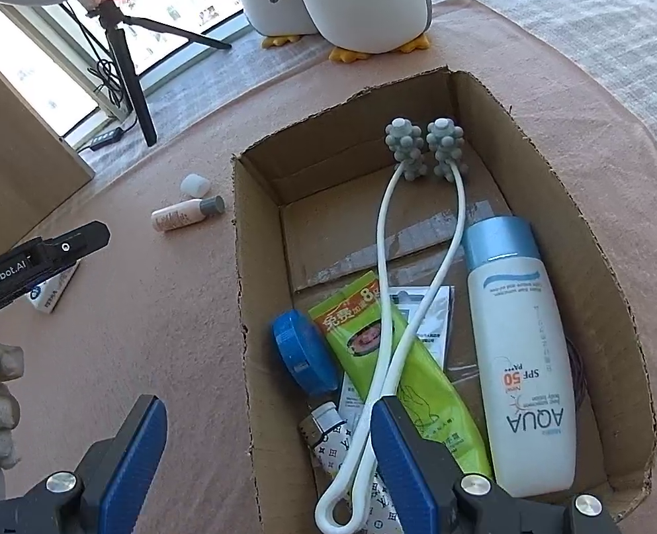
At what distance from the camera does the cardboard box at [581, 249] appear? 16.7 centimetres.
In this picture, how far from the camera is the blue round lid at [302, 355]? 19.7 centimetres.
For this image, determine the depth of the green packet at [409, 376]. 19.9 centimetres.
